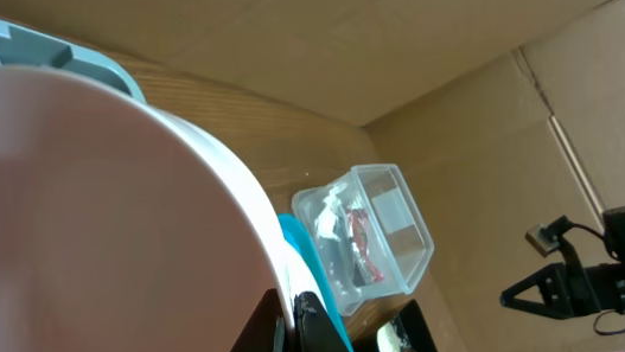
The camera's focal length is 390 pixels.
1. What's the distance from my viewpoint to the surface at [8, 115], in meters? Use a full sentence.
From the lens, the surface at [8, 115] is about 0.099 m away.
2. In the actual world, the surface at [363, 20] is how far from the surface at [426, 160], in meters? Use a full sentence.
A straight line from the surface at [363, 20] to the surface at [426, 160] would be 0.742 m long.
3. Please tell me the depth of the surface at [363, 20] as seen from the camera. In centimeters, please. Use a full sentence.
Along the camera's viewing axis, the surface at [363, 20] is 51.8 cm out.
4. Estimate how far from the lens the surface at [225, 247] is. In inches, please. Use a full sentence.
The estimated depth of the surface at [225, 247] from the camera is 4.8 in.
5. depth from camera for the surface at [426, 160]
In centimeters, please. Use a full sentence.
In this image, the depth of the surface at [426, 160] is roughly 118.7 cm.
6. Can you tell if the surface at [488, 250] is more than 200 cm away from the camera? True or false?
False
